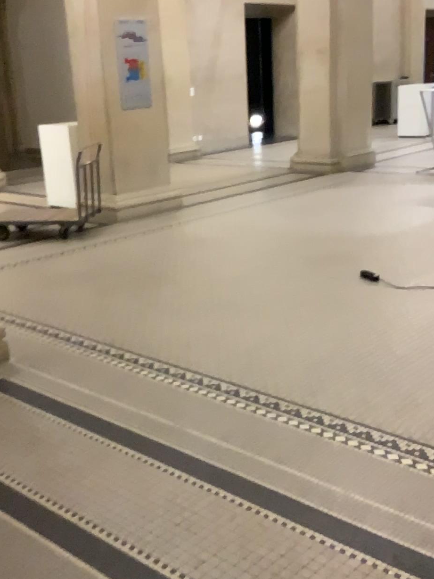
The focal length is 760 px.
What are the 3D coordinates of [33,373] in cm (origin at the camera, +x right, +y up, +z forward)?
(-99, -45, 411)

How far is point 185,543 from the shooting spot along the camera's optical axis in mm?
2559

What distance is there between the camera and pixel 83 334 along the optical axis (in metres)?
4.63

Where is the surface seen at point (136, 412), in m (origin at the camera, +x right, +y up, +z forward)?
(-0.38, -0.58, 3.59)

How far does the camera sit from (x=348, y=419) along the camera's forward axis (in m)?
3.40

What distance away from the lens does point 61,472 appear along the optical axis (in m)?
3.07

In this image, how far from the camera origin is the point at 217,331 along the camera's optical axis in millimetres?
4578

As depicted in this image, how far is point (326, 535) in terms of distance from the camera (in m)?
2.56

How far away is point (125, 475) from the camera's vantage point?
3.02 metres

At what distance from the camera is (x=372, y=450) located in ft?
10.2

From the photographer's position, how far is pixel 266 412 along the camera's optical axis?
351cm

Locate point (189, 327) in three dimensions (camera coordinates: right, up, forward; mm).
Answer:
(-171, -233, 4660)
